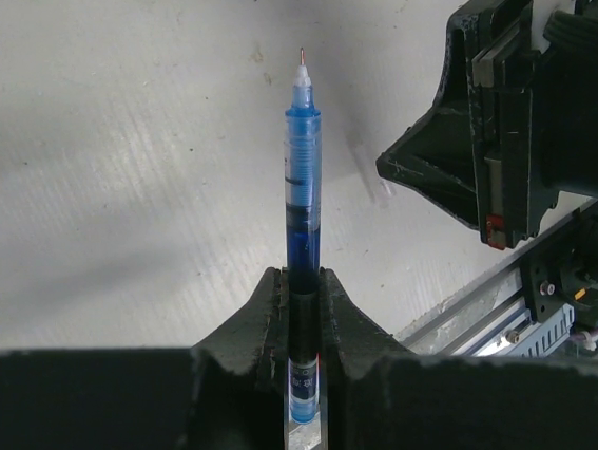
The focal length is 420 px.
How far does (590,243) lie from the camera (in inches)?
14.89

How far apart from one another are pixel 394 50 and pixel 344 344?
0.767ft

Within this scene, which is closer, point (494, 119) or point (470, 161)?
point (494, 119)

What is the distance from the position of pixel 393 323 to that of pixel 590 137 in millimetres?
185

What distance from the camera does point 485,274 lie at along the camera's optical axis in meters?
0.34

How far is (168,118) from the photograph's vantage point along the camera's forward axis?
203mm

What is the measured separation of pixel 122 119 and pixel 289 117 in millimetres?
123

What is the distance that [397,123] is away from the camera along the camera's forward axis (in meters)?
0.27

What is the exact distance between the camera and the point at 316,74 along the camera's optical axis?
23.9cm

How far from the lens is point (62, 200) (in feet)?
0.61

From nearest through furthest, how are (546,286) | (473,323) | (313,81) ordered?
(313,81), (473,323), (546,286)

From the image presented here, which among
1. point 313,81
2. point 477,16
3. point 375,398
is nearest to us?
point 375,398

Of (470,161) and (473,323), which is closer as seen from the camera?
(470,161)

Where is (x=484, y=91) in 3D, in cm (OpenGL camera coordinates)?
(6.5, 4.7, -14.3)

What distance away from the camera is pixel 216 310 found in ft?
0.74

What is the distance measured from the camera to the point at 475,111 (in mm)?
150

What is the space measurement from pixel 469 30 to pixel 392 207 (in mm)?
150

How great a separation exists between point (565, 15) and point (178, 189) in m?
0.17

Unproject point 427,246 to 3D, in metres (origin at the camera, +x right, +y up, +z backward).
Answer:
(0.093, -0.016, -0.297)

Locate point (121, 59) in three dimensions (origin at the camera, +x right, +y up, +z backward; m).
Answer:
(-0.081, 0.076, -0.190)

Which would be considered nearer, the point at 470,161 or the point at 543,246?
the point at 470,161

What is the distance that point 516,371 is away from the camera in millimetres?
32

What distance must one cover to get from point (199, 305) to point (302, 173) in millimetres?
138
